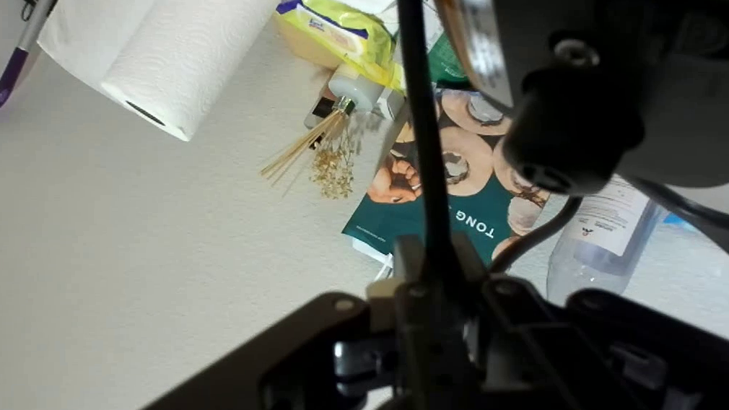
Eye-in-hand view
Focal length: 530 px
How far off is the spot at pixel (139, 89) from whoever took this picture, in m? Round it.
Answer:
~0.52 m
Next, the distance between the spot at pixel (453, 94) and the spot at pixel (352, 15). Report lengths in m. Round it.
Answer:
~0.17 m
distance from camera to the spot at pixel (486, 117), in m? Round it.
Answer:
~0.70 m
